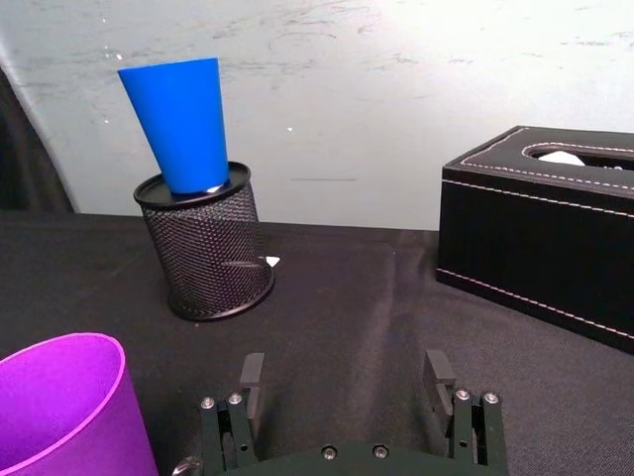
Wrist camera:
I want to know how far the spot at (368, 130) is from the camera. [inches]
The depth is 24.5 inches.

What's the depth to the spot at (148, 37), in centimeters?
Approximately 67.1 centimeters.

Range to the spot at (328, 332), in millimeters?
I'd say 268 millimeters.

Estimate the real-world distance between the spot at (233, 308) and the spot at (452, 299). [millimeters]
About 162 millimeters, straight-line.

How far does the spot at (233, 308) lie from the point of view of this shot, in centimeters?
About 29.4 centimeters from the camera.

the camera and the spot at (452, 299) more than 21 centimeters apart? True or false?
true

